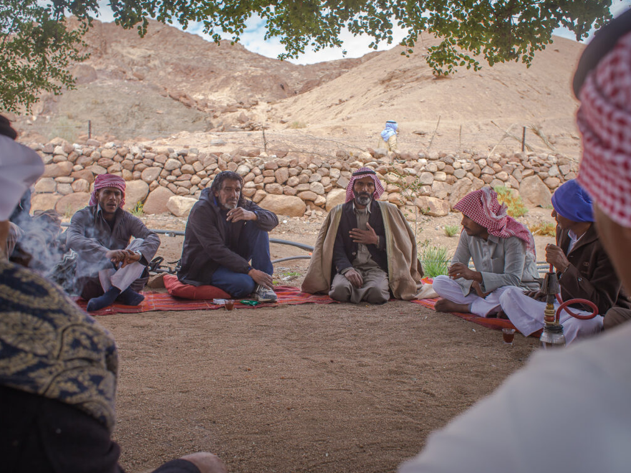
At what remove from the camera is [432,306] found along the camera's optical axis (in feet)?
17.2

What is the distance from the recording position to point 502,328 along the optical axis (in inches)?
168

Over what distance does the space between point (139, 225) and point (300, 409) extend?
3.44 meters

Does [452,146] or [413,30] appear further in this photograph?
[452,146]

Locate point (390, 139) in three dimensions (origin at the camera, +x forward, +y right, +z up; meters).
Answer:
(16.97, 2.66, 3.47)

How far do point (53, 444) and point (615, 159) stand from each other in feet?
3.35

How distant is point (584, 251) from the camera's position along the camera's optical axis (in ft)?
11.4

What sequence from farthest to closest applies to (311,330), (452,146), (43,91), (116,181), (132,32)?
(132,32)
(43,91)
(452,146)
(116,181)
(311,330)

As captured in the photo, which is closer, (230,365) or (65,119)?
(230,365)

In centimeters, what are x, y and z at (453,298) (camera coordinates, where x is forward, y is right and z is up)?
(484, 141, -63)

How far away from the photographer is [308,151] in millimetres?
14216

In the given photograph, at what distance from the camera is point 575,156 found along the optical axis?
1957cm

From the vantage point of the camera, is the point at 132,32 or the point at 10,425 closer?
the point at 10,425

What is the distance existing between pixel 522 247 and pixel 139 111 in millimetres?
28661

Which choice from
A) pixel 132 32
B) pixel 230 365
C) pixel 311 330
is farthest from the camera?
pixel 132 32

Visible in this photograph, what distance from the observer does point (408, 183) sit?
42.1 ft

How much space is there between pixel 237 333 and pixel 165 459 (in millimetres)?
1969

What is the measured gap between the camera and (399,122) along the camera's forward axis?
2328 centimetres

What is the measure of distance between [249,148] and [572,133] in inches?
704

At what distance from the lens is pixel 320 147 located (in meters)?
15.3

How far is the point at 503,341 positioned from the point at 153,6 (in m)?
4.03

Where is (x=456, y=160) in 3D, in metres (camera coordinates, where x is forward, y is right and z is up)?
(13.94, 4.14, 2.24)

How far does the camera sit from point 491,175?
13.8 metres
